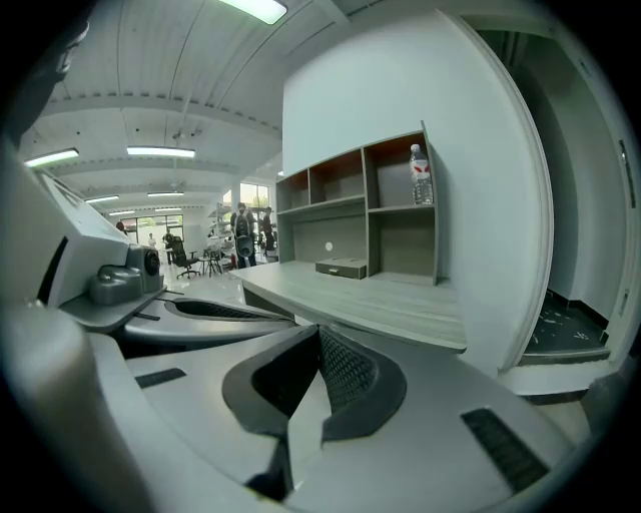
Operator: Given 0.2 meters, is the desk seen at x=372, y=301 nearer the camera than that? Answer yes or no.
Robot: No
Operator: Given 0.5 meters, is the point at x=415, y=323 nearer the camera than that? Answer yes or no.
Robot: Yes
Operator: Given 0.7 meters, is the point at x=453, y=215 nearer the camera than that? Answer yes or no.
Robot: Yes
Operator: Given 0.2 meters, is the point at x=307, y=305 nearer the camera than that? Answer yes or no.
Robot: No
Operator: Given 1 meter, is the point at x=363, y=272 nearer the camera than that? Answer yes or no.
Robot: Yes
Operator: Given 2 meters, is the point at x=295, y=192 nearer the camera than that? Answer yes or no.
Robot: Yes
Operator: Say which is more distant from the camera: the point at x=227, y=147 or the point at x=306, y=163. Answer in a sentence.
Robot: The point at x=227, y=147 lies farther out.
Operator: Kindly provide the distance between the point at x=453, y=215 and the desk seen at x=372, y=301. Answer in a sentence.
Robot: The distance is about 0.455 meters.
